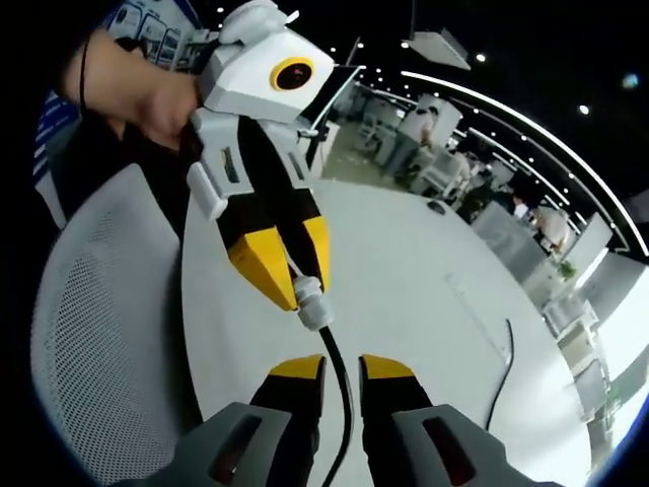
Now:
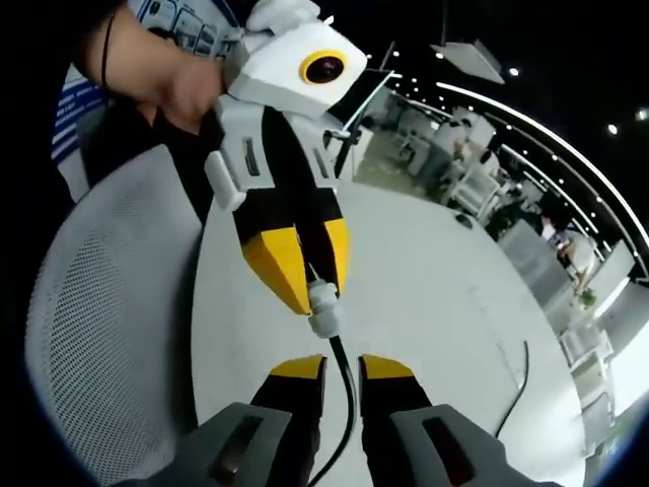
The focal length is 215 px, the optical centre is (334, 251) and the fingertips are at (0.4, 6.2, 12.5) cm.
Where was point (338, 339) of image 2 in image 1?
[328, 330]
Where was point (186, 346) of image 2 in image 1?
[181, 348]
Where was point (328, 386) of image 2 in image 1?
[326, 385]
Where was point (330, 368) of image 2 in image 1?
[327, 367]
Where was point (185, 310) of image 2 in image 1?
[175, 315]
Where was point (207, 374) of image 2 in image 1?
[204, 374]
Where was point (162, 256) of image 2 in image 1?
[147, 273]
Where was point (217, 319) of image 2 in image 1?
[209, 324]
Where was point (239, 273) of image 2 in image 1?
[225, 276]
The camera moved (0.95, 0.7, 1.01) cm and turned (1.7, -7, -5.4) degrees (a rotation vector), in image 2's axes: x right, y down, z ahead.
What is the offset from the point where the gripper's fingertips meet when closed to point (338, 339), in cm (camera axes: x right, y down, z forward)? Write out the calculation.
In image 1: (328, 330)
Lens distortion: small
Corrected for the turn = (328, 330) rotated by (-1.7, 7, 5.4) degrees = (347, 338)
Shift in x = 347 - 338 = 9 px, too small to triangulate
Depth by eye: about 11.6 cm
Right of the camera: about 0.3 cm
Down from the camera: about 5.0 cm
From the fingertips = (right, down, depth) - fingertips = (0.3, 5.0, 11.6) - (0.4, 6.2, 12.5) = (-0.1, -1.2, -0.9) cm
Would the fingertips close on that exact spot? maybe
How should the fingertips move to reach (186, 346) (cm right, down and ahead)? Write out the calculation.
In image 1: (181, 348)
Lens distortion: too large to triangulate
Depth by eye: about 20.0 cm
Right of the camera: about -18.3 cm
Down from the camera: about 11.7 cm
From the fingertips = (right, down, depth) - fingertips = (-18.3, 11.7, 20.0) - (0.4, 6.2, 12.5) = (-18.7, 5.5, 7.5) cm
Would the fingertips close on that exact spot? no
